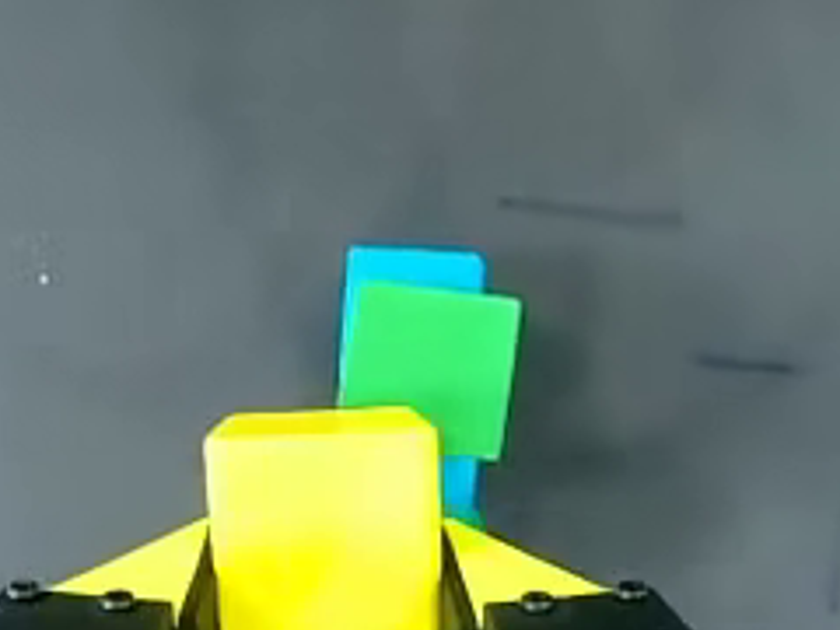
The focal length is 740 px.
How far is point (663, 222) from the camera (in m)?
0.188
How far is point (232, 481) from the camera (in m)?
0.093
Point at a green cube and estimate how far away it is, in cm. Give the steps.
Location: (428, 348)
Opposite edges: (343, 356), (509, 380)
Size in pixels = sqrt((509 - 343)**2 + (380 - 356)**2) = 168 px
True size ~ 3.0 cm
Distance = focal length * true size / size in pixels = 740 * 3.0 / 168 = 13.2 cm
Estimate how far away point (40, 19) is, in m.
0.207
